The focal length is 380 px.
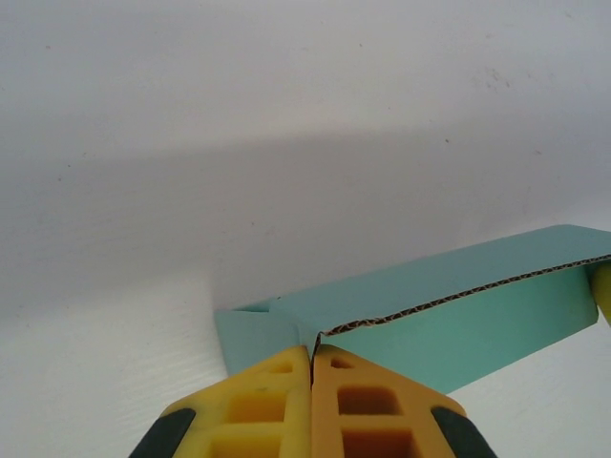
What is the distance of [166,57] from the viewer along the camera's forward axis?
0.763 feet

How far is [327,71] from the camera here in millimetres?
275

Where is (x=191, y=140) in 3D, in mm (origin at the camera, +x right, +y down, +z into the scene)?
(-67, -53, 225)

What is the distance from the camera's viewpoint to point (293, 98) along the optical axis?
25.8 centimetres

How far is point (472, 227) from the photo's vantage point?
0.934ft

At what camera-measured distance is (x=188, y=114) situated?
0.228 m

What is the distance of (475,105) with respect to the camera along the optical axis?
0.321 m

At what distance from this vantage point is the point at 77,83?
210mm

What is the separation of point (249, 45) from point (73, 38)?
106mm

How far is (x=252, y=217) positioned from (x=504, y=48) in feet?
1.007

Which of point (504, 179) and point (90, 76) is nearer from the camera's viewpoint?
point (90, 76)

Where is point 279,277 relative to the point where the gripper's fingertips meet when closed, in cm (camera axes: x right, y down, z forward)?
(-1.6, -0.6, 13.0)

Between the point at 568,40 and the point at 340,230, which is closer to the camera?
the point at 340,230

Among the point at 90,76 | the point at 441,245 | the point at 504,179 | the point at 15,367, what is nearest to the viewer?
the point at 15,367

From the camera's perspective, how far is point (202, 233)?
0.701ft

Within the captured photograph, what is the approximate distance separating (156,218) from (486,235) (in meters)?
0.237

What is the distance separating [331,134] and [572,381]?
0.257 m

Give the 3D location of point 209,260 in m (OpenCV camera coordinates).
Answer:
(-0.052, 0.017, 0.211)

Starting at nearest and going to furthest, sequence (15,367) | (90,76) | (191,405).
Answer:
1. (191,405)
2. (15,367)
3. (90,76)

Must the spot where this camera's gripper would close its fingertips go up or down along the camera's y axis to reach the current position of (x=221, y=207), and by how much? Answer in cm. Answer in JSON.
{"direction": "up", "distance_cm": 4.7}

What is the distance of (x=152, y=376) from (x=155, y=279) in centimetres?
4.9

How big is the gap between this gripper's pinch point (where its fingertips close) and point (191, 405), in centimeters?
3.6

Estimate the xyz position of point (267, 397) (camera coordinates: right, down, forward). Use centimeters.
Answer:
(-0.7, 3.2, 7.0)

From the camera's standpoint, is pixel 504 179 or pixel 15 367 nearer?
pixel 15 367

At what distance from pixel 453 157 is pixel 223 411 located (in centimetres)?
28.2

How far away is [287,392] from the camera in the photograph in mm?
69

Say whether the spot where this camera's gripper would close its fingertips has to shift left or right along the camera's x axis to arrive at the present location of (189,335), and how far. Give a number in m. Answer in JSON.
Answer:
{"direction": "left", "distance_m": 0.062}
